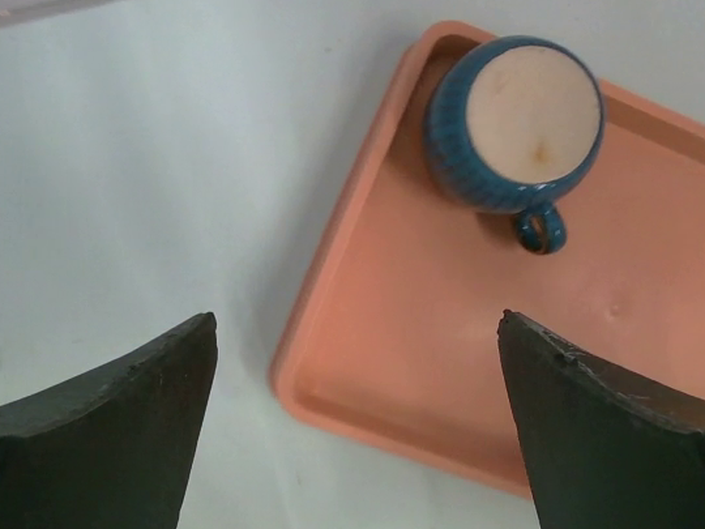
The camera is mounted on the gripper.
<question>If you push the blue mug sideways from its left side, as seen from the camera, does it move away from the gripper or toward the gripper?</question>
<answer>away from the gripper</answer>
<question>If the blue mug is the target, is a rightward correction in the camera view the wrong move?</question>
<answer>no</answer>
